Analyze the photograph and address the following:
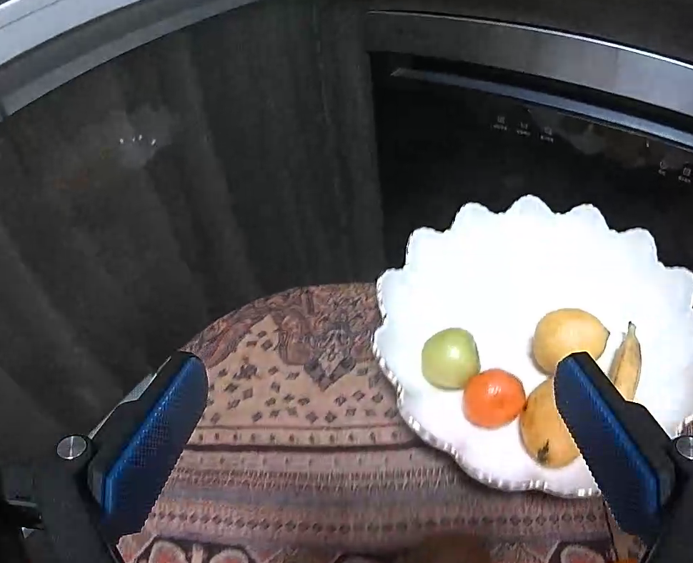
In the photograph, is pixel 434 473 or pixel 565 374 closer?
pixel 565 374

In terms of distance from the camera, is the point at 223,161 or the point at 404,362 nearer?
the point at 404,362

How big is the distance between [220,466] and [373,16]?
49.2 centimetres

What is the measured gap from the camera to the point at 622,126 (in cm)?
36.0

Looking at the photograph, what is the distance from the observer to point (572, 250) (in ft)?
1.257

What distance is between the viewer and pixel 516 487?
0.230 metres

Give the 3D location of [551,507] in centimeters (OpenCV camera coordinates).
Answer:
(14.6, 17.2, 26.9)

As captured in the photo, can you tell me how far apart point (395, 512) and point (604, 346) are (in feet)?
0.682

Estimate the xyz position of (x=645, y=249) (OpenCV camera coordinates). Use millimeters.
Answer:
(278, -23, 342)

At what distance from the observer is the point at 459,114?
1.548 feet

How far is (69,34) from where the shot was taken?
245 mm

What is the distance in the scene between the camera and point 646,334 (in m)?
0.323

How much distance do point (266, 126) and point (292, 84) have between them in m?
0.061

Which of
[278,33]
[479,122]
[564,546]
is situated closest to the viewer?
[564,546]

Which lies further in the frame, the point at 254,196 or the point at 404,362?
the point at 254,196

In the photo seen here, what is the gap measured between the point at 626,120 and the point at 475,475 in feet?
1.200

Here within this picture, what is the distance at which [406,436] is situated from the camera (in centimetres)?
33.2

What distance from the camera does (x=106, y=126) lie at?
31.1cm

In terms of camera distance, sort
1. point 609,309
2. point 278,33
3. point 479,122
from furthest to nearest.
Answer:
point 479,122 → point 278,33 → point 609,309

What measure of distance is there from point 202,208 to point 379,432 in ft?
0.919

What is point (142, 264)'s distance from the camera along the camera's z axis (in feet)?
1.305

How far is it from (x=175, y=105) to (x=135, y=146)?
55 millimetres

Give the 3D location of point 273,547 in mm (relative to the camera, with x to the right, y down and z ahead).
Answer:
(-56, 196, 277)
